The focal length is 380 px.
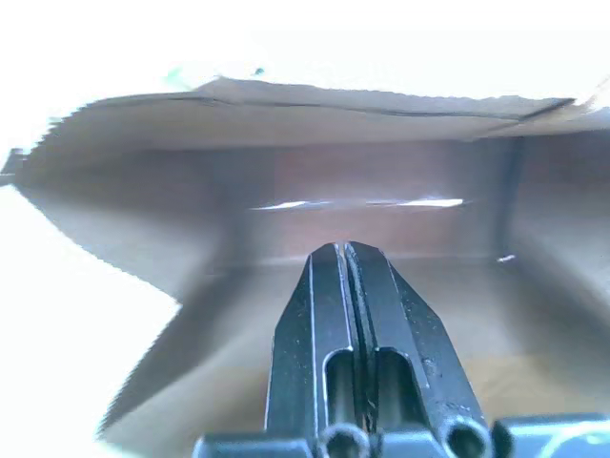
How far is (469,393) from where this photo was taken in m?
0.055

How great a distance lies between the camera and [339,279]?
0.075m

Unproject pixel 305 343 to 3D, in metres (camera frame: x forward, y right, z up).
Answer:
(0.063, 0.001, -0.019)

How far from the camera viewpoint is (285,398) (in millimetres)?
56

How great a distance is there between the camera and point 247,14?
6.9cm

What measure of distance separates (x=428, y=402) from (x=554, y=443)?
0.016 metres

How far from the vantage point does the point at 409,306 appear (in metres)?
0.068

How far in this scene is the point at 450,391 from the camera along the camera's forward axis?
5.6cm

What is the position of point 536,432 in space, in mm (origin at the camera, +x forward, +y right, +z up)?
(50, 31, -27)

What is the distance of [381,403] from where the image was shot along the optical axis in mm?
60

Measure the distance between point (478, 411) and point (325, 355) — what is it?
24mm

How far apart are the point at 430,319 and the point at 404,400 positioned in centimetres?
1.6

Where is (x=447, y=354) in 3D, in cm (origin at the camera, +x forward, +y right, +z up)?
(6.1, 2.4, -2.0)

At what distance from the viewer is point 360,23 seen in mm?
70

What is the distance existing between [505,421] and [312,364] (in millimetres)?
28

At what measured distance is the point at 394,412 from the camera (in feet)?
0.191
